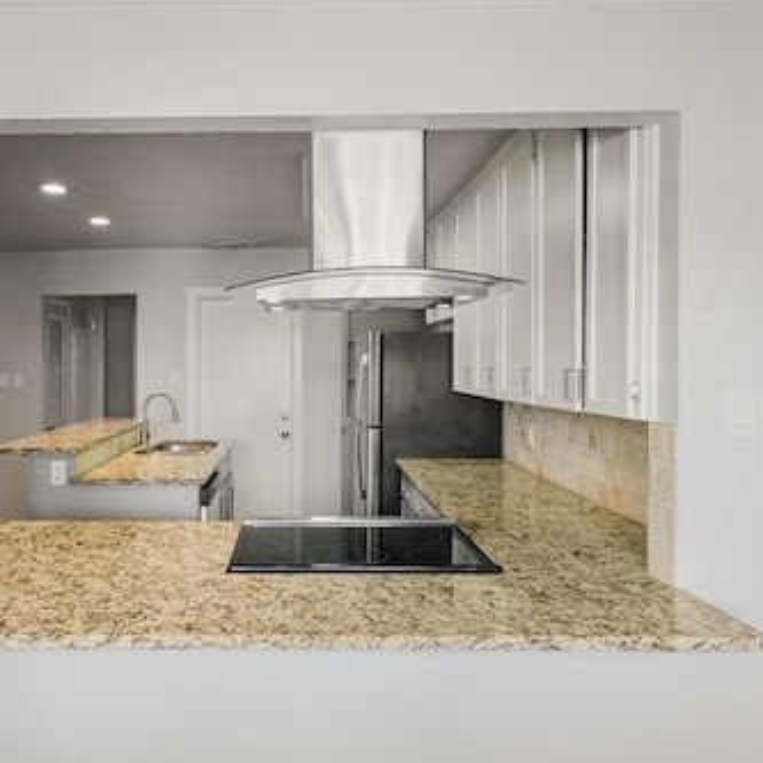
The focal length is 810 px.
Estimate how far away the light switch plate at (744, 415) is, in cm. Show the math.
Edge pixels: (741, 388), (742, 436)
Actual size ~ 11.1 cm
Apparent size = sqrt((742 - 741)**2 + (436 - 388)**2) = 48 px
Depth = focal length * actual size / apparent size = 810 * 11.1 / 48 = 187.3 cm
